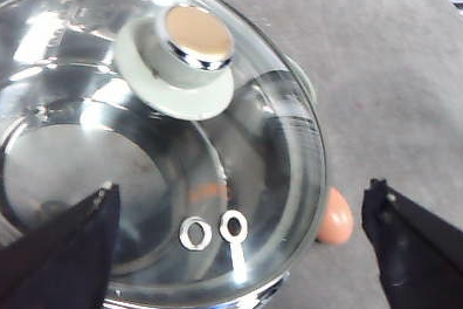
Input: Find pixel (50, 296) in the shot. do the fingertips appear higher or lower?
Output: higher
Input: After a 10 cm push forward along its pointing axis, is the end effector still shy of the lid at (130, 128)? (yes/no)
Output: yes
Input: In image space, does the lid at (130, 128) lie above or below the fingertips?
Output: above
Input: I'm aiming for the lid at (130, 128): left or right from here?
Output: left
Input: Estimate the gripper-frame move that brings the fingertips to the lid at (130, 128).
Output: left by 8.8 cm / down by 9.8 cm / forward by 26.0 cm
